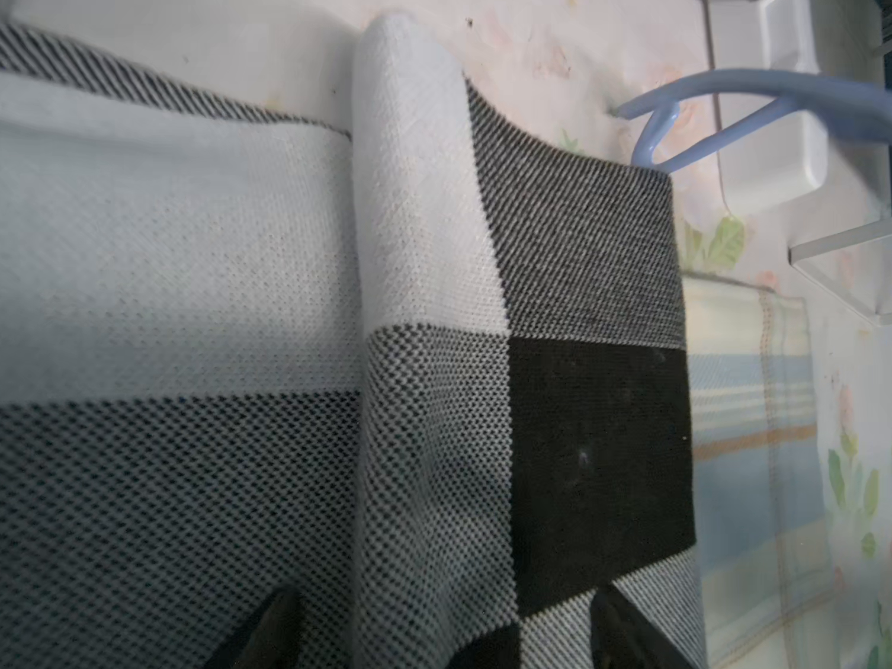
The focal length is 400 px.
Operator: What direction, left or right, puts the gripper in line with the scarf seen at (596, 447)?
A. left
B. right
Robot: B
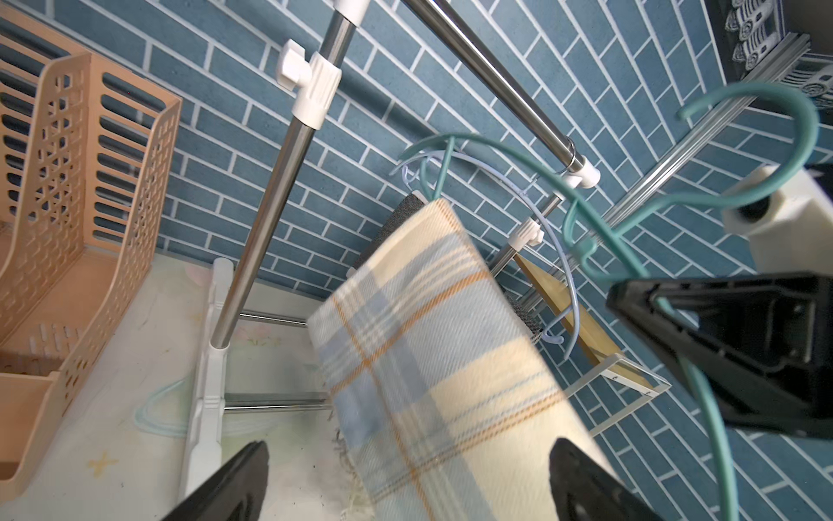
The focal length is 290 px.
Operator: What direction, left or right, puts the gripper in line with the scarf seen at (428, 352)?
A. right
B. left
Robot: A
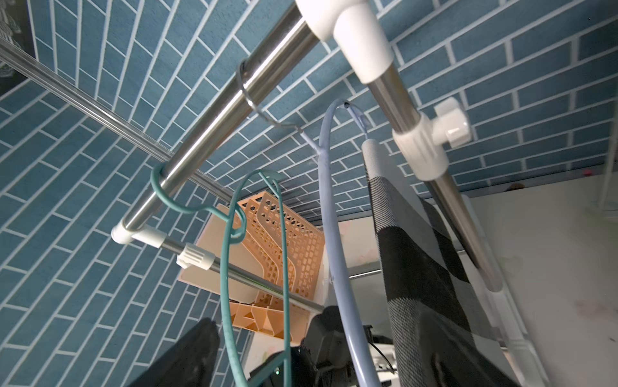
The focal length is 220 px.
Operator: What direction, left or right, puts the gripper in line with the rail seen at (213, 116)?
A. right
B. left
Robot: B
